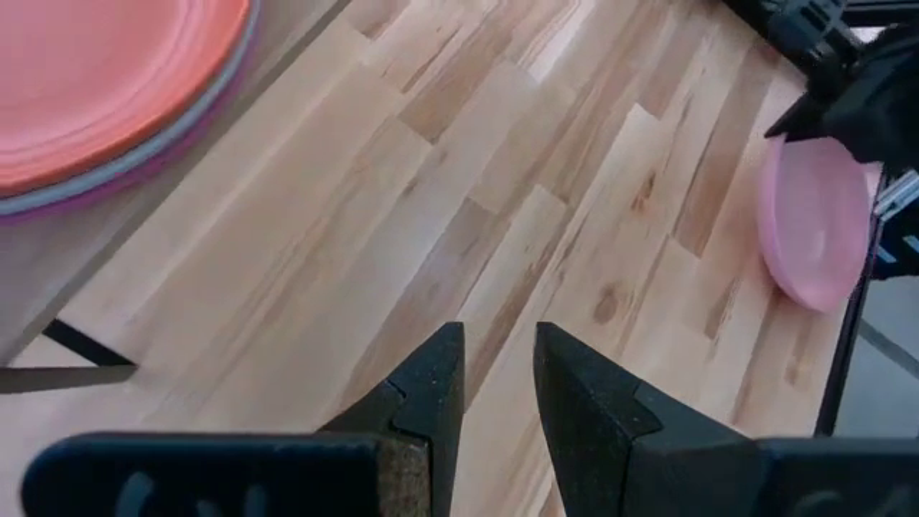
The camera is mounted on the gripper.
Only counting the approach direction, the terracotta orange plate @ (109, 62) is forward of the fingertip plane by 7.3 centimeters.
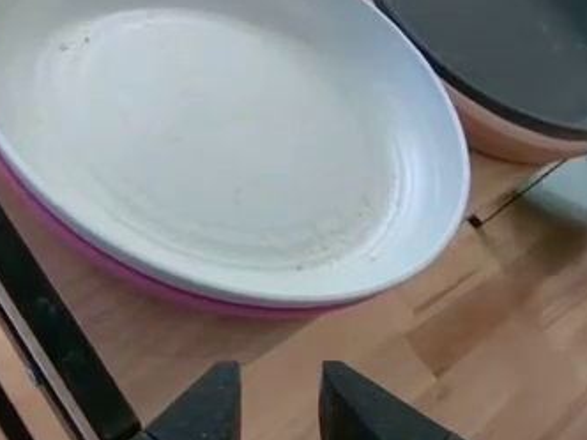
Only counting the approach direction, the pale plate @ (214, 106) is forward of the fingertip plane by 15.4 centimeters.
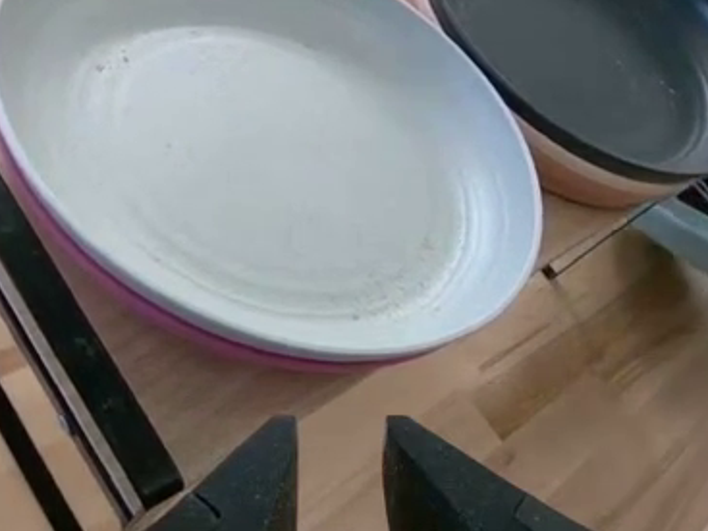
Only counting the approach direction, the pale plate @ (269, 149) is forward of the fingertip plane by 14.8 centimeters.
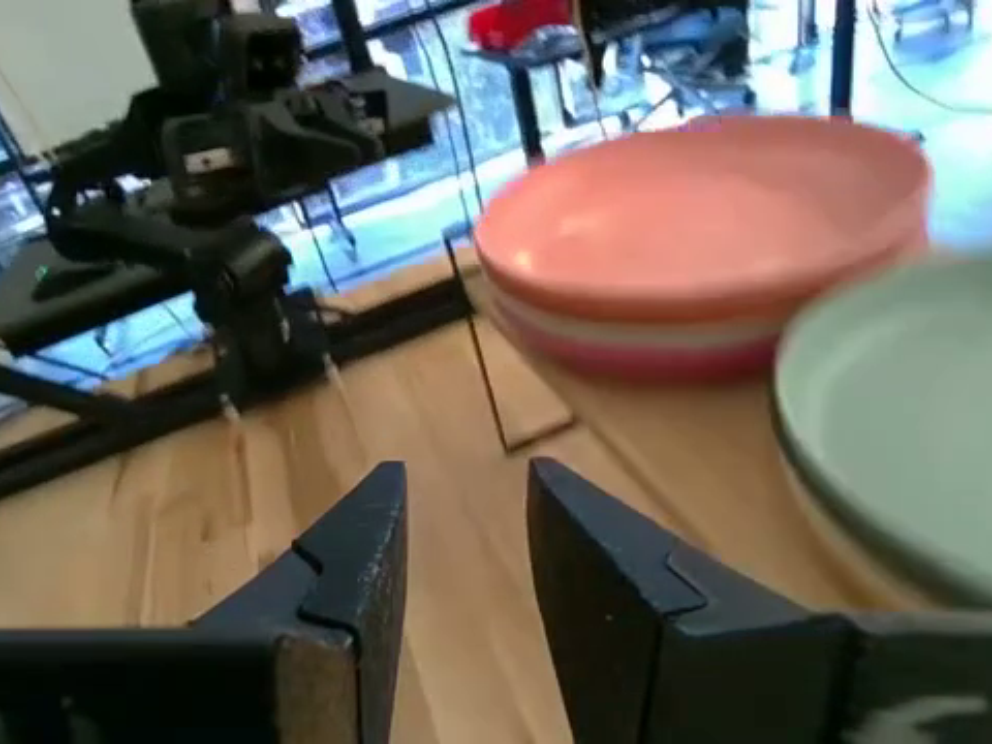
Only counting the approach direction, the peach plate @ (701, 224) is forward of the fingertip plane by 26.6 centimeters.
